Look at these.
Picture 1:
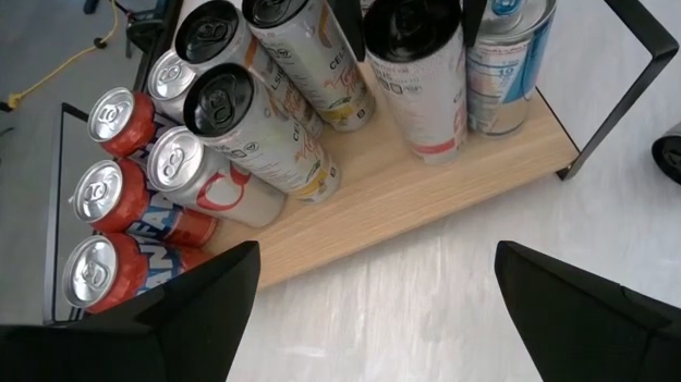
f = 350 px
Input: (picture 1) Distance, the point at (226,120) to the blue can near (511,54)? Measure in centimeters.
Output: Best guess: 18.1 cm.
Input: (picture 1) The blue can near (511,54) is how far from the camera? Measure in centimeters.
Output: It's 21.4 cm away.
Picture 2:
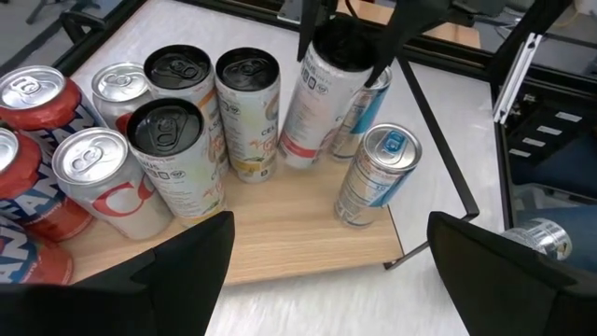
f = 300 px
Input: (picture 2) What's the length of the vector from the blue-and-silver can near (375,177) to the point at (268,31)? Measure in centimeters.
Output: The distance is about 44.8 cm.
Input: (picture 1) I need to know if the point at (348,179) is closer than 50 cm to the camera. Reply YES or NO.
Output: YES
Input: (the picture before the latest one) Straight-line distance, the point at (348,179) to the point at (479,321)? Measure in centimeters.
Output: roughly 17.8 cm
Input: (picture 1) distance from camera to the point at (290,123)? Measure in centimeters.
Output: Its depth is about 25.9 cm.
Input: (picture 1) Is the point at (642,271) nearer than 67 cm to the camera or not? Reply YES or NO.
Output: YES
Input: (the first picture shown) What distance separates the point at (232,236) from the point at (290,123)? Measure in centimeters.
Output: Around 17.3 cm.
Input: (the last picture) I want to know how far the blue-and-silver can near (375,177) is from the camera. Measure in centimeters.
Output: About 27.1 cm from the camera.
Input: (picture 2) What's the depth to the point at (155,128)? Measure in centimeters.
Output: The depth is 21.9 cm.
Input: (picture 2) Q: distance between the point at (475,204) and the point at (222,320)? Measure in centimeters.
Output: Looks like 28.0 cm.
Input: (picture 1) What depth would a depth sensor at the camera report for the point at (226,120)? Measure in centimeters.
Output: That's 22.3 cm.
